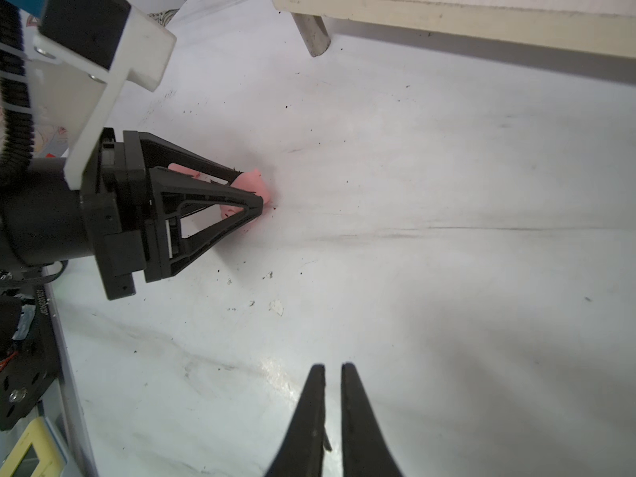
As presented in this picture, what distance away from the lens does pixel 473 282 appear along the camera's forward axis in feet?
0.483

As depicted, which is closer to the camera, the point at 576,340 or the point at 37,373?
the point at 576,340

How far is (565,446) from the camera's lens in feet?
0.375

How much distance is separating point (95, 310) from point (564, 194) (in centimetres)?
40.2

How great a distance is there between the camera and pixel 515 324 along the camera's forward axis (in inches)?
5.26

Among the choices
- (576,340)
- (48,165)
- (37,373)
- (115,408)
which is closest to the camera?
(576,340)

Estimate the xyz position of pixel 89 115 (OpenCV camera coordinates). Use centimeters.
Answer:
(-11.4, -5.8, 13.6)

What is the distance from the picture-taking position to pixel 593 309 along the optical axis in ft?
0.402

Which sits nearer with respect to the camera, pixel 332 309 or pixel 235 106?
pixel 332 309

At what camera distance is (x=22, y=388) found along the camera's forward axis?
279 millimetres

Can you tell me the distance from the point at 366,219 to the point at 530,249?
0.095 meters

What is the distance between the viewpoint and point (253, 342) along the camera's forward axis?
0.642 ft

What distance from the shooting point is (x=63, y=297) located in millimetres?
322

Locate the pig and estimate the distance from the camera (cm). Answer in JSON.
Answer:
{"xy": [253, 181], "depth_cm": 22.4}

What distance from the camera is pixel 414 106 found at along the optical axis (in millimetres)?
199

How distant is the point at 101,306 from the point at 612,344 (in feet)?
1.282

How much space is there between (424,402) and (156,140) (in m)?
0.230

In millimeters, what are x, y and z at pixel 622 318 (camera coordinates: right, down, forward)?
(139, 34, 117)
